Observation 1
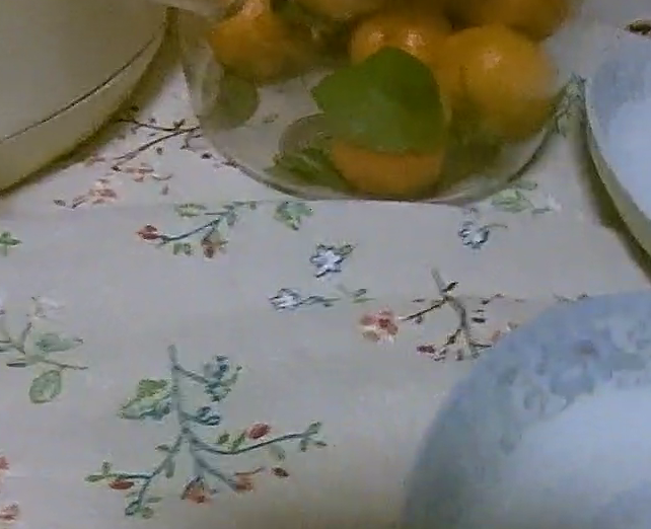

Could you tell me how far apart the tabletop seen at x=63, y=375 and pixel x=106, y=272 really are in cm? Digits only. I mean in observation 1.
3.5

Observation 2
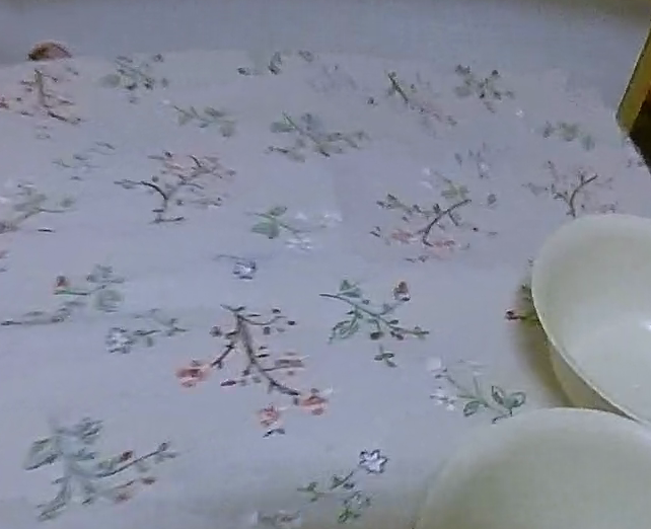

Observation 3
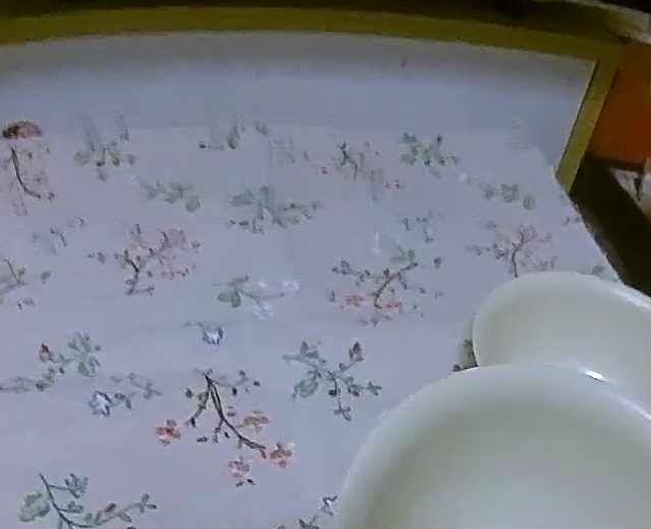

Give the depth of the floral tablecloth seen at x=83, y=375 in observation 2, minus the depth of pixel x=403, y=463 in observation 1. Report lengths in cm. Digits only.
7.9

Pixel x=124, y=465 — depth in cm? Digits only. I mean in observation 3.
27.5

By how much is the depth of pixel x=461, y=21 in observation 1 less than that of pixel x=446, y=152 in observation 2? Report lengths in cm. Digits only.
15.3

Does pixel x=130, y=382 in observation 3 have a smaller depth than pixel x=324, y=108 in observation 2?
yes

